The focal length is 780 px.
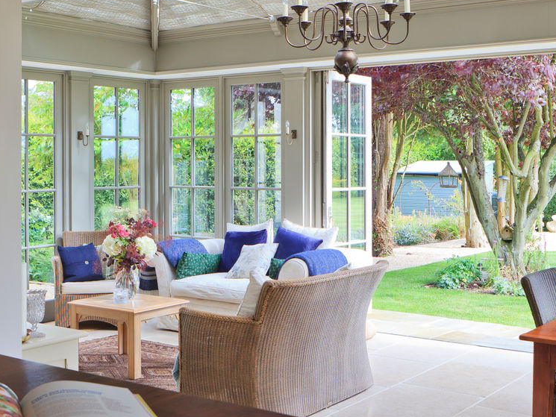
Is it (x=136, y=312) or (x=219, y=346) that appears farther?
(x=136, y=312)

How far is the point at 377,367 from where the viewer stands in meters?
5.34

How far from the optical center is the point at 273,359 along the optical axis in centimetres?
389

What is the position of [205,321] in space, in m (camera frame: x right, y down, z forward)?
(-0.35, 0.55, 3.90)

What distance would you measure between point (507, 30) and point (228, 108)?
2.91 m

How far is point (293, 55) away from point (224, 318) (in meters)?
3.16

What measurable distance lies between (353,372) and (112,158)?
3753mm

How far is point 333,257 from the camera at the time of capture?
16.8 ft

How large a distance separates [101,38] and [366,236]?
2.94 metres

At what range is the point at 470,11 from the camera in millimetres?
5344

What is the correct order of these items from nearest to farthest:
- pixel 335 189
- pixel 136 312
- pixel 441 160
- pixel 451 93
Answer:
pixel 136 312 < pixel 335 189 < pixel 451 93 < pixel 441 160

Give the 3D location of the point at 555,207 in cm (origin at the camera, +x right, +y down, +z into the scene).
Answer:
(412, -2, 1155)

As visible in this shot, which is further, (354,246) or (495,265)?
(495,265)

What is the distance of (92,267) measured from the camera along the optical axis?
6582 millimetres

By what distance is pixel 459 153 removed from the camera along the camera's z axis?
879cm

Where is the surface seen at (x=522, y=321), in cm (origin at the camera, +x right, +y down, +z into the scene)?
(232, 106, 746)

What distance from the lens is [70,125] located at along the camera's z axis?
702 centimetres

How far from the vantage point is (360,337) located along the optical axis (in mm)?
4634

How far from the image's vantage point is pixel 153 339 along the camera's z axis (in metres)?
6.22

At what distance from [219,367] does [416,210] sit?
9382 mm

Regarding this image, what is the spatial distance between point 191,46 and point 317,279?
3.85 metres

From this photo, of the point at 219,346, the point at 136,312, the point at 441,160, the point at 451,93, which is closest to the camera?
the point at 219,346

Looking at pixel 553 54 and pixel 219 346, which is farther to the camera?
pixel 553 54
